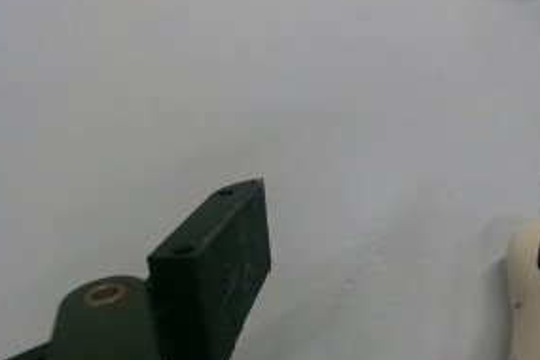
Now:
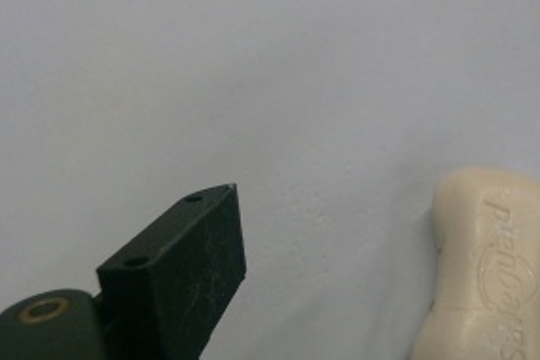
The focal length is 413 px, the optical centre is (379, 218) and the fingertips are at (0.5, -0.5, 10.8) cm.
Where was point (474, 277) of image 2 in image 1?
out of view
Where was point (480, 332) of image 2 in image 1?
out of view
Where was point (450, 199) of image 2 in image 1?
[529, 251]
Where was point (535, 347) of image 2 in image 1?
out of view
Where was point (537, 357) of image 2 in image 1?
out of view
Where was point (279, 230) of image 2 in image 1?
[333, 264]
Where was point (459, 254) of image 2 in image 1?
out of view
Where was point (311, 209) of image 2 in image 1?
[369, 247]
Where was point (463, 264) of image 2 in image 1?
out of view
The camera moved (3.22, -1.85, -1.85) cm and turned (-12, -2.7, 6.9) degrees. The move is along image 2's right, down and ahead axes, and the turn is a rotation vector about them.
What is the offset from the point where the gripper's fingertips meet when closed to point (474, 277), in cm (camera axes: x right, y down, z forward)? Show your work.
Match in image 1: out of view, so can't triangulate
Estimated depth ≈ 14.3 cm
Right of the camera = (x - centre x) · depth / focal length = (474 - 379) · 14.3 / 413 = 3.3 cm
Down from the camera = (y - centre y) · depth / focal length = (277 - 218) · 14.3 / 413 = 2.0 cm
From the fingertips = (right, down, depth) - fingertips = (3.3, 2.0, 14.3) - (0.5, -0.5, 10.8) = (2.8, 2.5, 3.5) cm
If I closed now, would that point be between the fingertips? no
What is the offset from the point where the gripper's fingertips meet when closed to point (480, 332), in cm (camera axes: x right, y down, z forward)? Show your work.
Match in image 1: out of view, so can't triangulate
Estimated depth ≈ 13.6 cm
Right of the camera = (x - centre x) · depth / focal length = (480 - 379) · 13.6 / 413 = 3.3 cm
Down from the camera = (y - centre y) · depth / focal length = (332 - 218) · 13.6 / 413 = 3.8 cm
From the fingertips = (right, down, depth) - fingertips = (3.3, 3.8, 13.6) - (0.5, -0.5, 10.8) = (2.8, 4.3, 2.8) cm
If I closed now, would that point be between the fingertips? no
